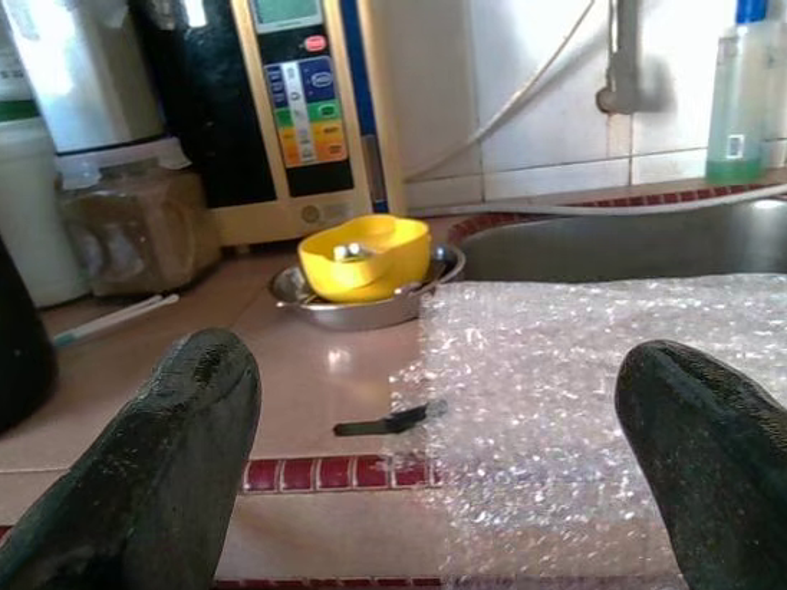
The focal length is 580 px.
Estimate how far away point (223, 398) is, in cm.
8.3
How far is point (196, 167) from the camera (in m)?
0.623
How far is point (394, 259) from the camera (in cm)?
43.9
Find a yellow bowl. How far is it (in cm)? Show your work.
Position in the image: (346, 286)
Endpoints: (304, 273), (430, 245)
Size in the image = sqrt((430 - 304)**2 + (273 - 245)**2) = 129 px
True size ~ 10.3 cm
Distance from the camera = focal length * true size / size in the image = 580 * 10.3 / 129 = 46.3 cm
